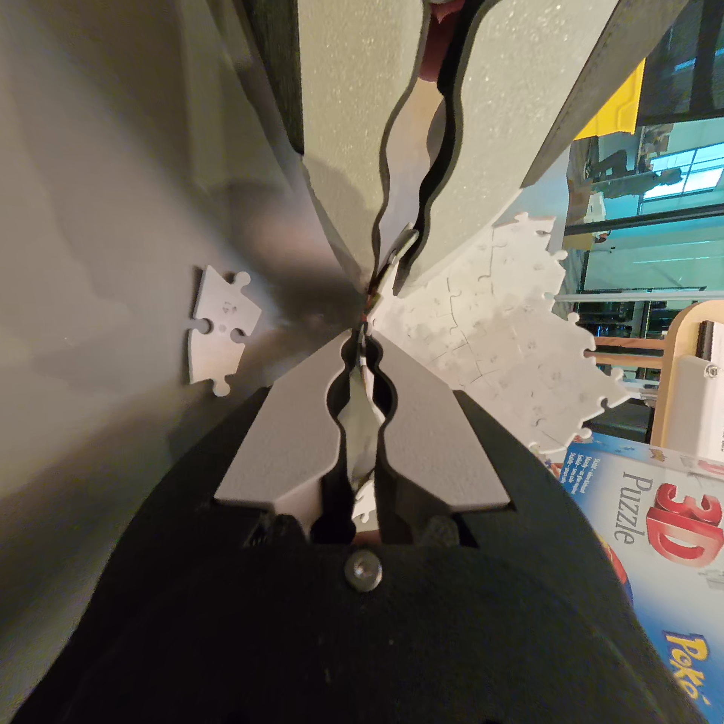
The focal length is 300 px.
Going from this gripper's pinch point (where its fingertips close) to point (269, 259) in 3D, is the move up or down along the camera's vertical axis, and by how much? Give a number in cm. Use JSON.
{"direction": "up", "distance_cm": 2.7}

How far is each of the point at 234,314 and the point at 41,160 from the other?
5.9 centimetres

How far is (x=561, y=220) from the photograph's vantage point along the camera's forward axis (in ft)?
1.988

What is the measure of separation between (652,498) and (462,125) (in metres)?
0.272

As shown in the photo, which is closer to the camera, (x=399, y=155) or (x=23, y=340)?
(x=23, y=340)

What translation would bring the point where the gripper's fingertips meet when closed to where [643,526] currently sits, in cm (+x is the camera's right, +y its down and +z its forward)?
(19.9, 13.1, 6.2)

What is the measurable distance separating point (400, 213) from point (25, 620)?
0.740ft

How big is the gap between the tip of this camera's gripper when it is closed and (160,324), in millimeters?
85

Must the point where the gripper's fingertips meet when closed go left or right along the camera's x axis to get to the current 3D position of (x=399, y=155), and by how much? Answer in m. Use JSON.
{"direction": "right", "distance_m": 0.022}

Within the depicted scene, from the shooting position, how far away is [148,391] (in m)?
0.097

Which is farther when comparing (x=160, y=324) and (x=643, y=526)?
(x=643, y=526)

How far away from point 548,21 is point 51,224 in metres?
0.123

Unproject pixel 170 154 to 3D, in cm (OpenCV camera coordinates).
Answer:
(-5.9, -6.4, 9.4)

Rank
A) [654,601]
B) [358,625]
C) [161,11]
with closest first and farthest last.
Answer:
[358,625]
[161,11]
[654,601]

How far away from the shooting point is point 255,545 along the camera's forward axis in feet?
0.193

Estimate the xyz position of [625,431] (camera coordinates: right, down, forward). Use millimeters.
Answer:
(1374, 361, 1584)

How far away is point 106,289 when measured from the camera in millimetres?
86

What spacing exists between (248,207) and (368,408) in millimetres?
122

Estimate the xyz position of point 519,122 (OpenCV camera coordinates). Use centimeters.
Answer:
(3.9, -5.9, 7.5)

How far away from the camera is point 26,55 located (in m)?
0.071

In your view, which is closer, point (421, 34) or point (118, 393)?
point (421, 34)

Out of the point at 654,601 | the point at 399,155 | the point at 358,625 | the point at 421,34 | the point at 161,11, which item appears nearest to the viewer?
the point at 358,625

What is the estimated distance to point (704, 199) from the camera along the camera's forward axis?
4531mm

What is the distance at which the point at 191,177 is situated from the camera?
0.327 ft

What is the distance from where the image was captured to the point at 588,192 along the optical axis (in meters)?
3.242

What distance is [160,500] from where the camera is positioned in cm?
6.4

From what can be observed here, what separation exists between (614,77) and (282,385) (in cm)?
11.2
